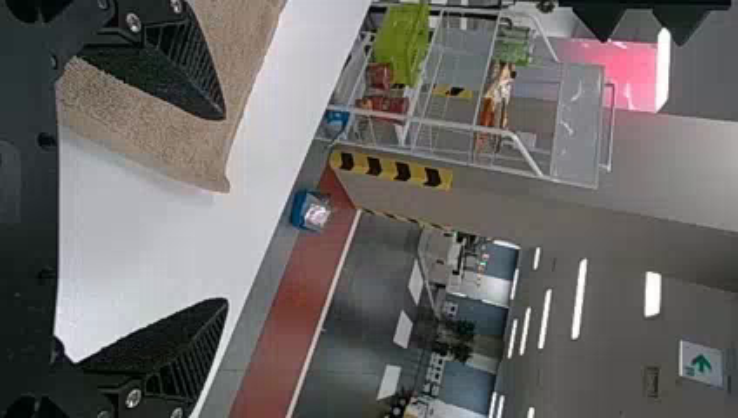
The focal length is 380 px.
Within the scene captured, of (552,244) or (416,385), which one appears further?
(416,385)

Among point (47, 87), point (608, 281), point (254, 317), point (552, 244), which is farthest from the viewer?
point (608, 281)

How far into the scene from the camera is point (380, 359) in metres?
5.527

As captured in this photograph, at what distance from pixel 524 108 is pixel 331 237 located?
161.6 cm

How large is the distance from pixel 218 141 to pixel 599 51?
9.437 feet

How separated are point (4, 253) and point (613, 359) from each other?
17.136ft

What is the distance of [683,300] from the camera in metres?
3.103

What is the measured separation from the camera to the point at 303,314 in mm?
2712

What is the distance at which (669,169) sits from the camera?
2.026 m

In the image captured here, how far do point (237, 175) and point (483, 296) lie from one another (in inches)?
449.46

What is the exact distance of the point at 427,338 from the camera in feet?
33.472

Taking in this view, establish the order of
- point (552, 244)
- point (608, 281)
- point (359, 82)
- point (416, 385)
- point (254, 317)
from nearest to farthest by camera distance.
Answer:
point (359, 82) < point (254, 317) < point (552, 244) < point (608, 281) < point (416, 385)

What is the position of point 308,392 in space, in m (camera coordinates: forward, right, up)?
(3.039, -0.532, -1.498)

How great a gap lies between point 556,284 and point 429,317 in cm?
334.3

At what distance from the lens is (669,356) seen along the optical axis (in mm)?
3122

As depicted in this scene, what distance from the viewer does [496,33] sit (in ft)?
5.833

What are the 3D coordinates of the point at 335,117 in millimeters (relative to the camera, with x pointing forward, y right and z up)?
(1693, -178, 403)

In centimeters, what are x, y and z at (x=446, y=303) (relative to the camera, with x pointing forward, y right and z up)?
(1159.3, 220.0, -296.2)

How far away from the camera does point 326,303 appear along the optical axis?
304.9cm

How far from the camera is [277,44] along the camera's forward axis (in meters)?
0.390

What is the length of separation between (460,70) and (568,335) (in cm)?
533.7

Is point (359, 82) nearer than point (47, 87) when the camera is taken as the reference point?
No

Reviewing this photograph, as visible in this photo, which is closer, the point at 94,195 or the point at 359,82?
the point at 94,195
